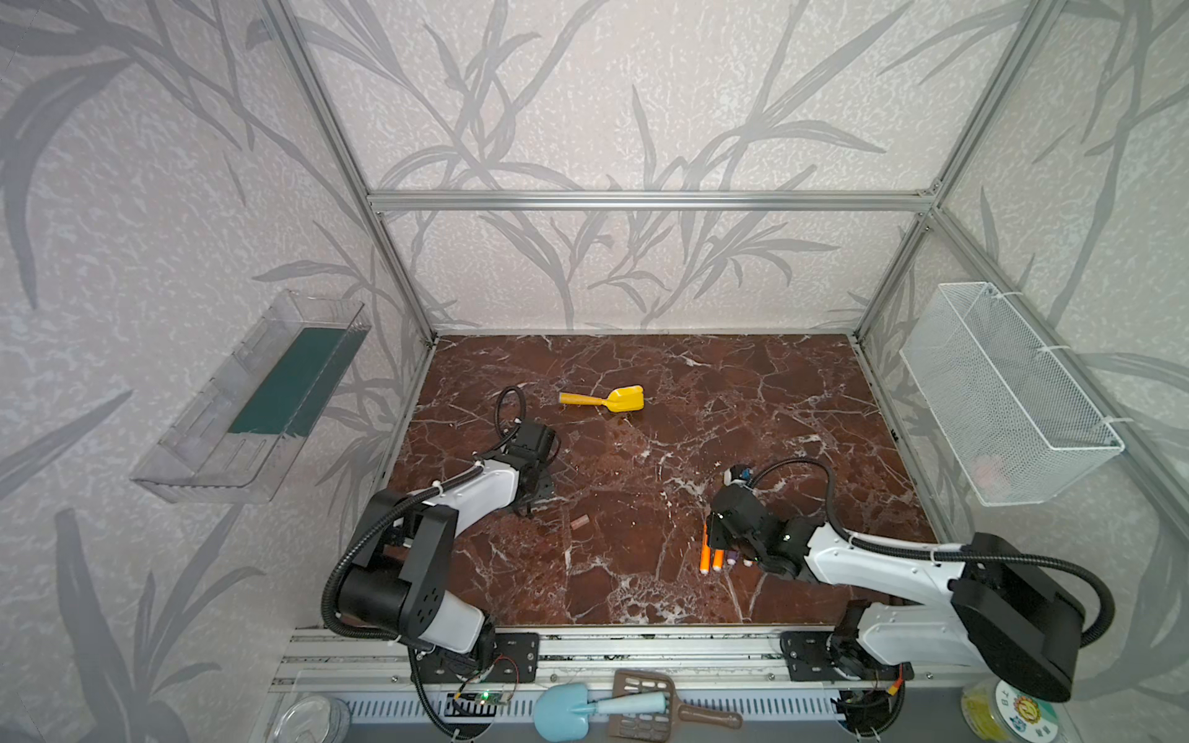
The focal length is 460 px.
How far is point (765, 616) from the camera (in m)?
0.799
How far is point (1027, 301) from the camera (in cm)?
77.1
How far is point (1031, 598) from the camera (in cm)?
44.3
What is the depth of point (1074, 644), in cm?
42.9
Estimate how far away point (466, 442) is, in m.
1.026
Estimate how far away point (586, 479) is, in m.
0.965
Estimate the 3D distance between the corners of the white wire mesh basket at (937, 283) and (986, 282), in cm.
9.5
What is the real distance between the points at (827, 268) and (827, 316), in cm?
16.6
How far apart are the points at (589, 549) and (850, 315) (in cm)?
92.3
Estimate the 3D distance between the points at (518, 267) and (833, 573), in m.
0.917
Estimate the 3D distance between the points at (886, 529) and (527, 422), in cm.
72.8
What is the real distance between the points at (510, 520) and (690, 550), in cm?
35.7
